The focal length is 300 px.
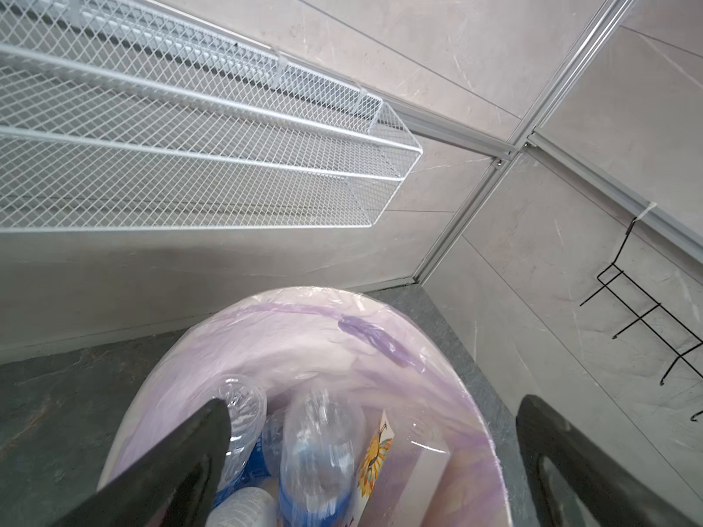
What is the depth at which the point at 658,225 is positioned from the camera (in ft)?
1.555

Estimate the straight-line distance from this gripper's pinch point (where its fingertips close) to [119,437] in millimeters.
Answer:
147

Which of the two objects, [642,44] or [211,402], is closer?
[211,402]

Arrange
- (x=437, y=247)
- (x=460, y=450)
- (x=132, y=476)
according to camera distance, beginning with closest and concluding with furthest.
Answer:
(x=132, y=476)
(x=460, y=450)
(x=437, y=247)

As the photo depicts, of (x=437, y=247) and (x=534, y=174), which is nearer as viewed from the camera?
(x=534, y=174)

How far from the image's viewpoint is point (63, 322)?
1.457ft

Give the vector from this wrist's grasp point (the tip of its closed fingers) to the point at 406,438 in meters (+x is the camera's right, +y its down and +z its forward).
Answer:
(0.051, 0.122, 0.214)

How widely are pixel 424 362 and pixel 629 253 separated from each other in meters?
0.528

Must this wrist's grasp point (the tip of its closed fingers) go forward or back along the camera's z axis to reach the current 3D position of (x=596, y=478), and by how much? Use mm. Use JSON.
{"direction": "back", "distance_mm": 35}

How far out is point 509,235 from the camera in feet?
2.324

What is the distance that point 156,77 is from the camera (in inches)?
10.92

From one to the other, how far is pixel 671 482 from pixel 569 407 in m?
0.176

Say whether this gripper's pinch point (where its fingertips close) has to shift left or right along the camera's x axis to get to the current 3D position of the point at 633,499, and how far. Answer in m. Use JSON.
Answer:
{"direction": "right", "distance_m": 0.047}

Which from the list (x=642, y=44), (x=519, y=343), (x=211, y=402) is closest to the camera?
(x=211, y=402)

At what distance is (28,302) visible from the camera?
403 millimetres

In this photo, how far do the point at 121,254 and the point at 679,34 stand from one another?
93.2cm

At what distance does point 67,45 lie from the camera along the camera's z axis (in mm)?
239

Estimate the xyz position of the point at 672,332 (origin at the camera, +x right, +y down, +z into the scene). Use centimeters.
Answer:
(58.0, 11.7, 49.0)

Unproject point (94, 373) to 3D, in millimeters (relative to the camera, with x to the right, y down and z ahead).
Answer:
(-350, 140, 445)

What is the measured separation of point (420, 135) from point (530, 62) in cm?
25.0

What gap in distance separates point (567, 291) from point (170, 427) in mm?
724

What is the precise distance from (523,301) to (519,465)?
0.328m

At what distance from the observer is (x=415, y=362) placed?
30.2cm

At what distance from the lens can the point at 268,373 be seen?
0.341 metres

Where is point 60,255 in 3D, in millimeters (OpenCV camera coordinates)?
(-342, -10, 380)

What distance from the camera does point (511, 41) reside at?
0.456m

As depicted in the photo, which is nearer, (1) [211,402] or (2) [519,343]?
(1) [211,402]
